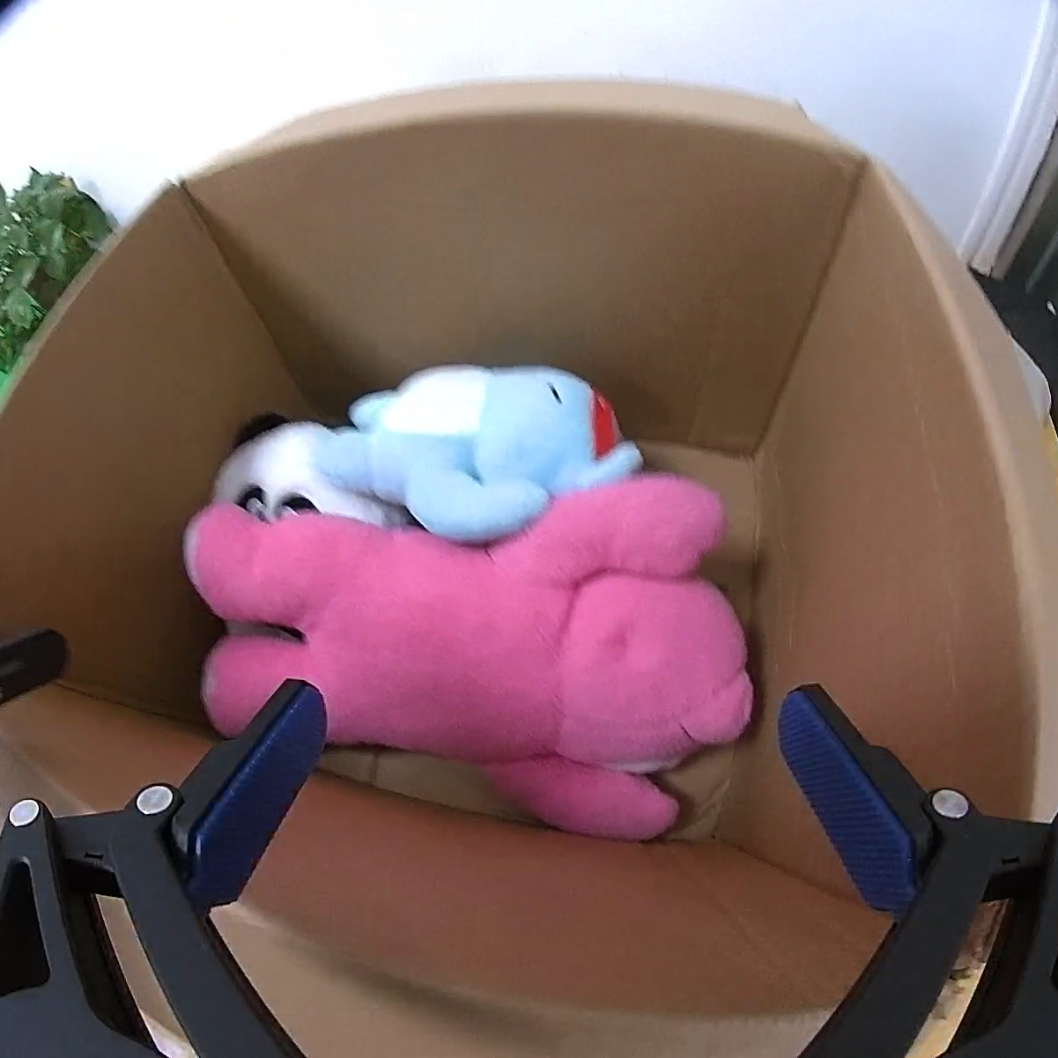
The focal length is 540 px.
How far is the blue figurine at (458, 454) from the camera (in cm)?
36.7
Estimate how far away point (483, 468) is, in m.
0.341
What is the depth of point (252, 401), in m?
0.396
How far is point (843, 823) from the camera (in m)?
0.078
